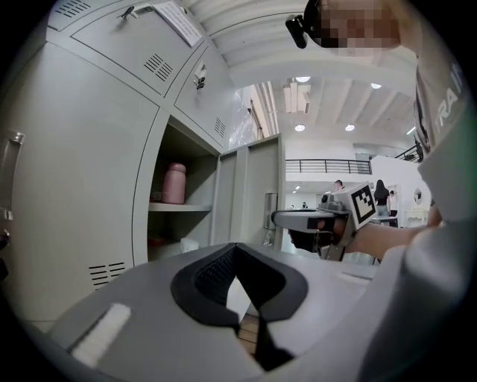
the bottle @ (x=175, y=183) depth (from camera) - 337mm.
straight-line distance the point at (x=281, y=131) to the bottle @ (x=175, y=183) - 6946mm.
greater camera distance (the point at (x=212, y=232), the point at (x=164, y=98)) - The point at (x=212, y=232).
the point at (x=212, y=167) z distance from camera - 465mm.
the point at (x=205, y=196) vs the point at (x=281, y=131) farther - The point at (x=281, y=131).
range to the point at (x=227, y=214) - 395mm.
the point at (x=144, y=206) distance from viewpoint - 179mm.
